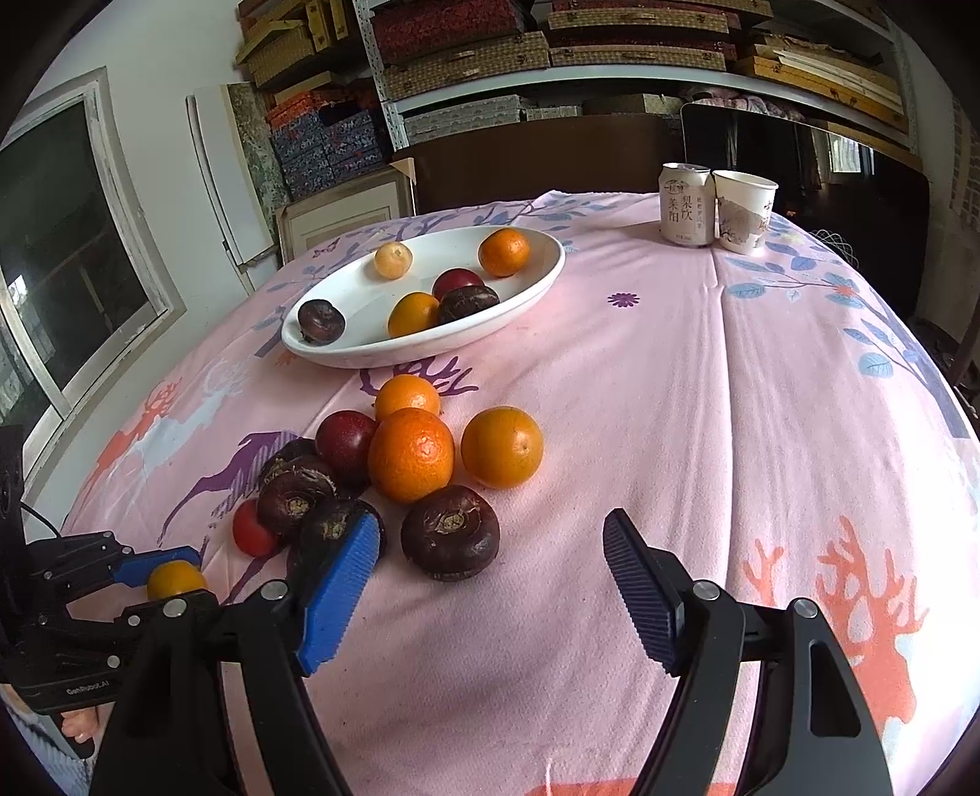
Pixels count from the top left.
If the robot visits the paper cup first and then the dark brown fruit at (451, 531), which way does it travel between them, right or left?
Left

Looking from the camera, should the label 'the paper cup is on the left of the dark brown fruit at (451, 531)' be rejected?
Yes

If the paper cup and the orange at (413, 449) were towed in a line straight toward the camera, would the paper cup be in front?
No

